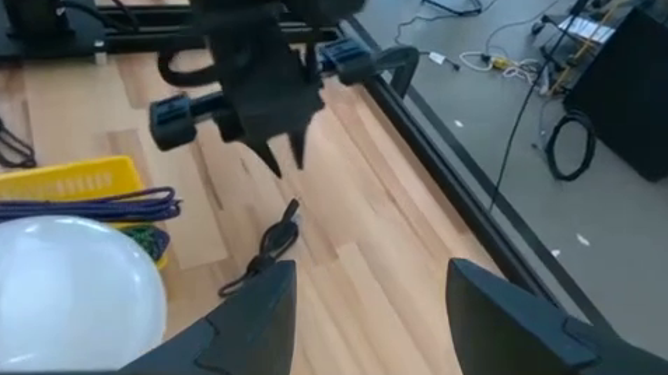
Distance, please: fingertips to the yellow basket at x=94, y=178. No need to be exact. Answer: roughly 33 cm
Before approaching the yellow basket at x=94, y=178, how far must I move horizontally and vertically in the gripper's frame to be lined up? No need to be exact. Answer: left: 20 cm, down: 6 cm
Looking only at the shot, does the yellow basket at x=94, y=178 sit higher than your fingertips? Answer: yes
